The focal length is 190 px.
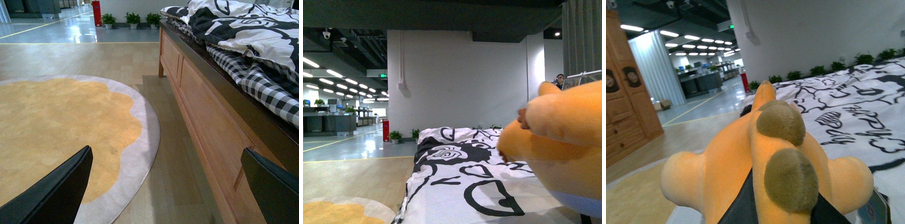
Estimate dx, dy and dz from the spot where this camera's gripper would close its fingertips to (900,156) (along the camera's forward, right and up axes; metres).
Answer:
(0.209, 0.236, -0.050)

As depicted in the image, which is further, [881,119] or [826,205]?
[881,119]

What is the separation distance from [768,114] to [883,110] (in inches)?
21.79

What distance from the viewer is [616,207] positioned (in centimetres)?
147.3

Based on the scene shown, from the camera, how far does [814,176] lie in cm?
6.0

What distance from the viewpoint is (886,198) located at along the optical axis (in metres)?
0.241

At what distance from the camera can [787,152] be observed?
0.066 metres

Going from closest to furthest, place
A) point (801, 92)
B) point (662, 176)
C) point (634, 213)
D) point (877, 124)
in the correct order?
point (662, 176) < point (877, 124) < point (801, 92) < point (634, 213)

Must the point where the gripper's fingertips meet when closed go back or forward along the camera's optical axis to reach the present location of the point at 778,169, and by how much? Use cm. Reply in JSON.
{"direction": "back", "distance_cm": 3.9}

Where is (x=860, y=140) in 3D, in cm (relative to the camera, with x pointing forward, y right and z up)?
(38.9, 22.2, -5.8)

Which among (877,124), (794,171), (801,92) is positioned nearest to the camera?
(794,171)

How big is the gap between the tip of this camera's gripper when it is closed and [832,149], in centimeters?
33.3

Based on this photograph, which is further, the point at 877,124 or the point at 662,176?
the point at 877,124

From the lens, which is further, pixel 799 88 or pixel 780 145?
pixel 799 88

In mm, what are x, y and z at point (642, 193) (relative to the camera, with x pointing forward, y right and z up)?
(1557, -954, -674)

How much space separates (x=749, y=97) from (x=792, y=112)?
0.858 m

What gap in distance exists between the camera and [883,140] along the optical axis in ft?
1.232

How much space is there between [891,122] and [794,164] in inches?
20.37

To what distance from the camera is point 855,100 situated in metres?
0.685

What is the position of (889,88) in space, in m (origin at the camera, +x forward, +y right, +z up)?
(0.700, 0.511, 0.097)

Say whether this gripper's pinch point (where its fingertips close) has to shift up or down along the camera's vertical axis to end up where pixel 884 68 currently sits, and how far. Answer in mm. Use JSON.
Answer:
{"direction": "up", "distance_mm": 276}

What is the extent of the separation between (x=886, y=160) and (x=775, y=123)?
32.1 cm

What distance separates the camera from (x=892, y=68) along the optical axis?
3.285 feet

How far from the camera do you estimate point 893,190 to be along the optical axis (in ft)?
0.818

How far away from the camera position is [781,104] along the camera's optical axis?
93 mm

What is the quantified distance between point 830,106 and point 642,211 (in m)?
1.448
